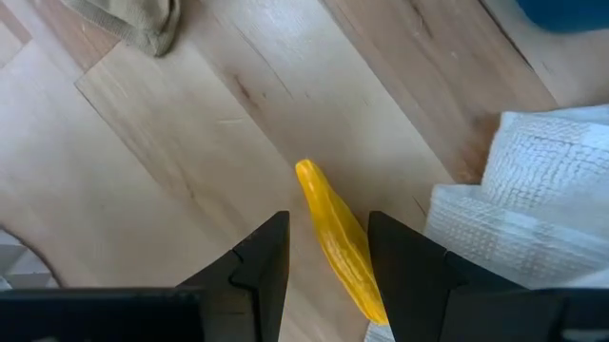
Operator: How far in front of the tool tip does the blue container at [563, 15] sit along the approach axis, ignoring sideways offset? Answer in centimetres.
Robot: 0.7 centimetres
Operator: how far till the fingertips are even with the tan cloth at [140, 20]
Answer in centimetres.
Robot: 2.6 centimetres
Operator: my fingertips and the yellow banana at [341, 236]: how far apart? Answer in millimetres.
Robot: 4 millimetres
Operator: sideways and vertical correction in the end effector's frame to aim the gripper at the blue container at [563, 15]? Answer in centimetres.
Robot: 6.8 centimetres to the right, 6.9 centimetres up
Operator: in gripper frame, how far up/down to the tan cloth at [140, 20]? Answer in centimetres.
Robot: 7.0 centimetres up
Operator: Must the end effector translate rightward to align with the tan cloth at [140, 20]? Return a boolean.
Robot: false
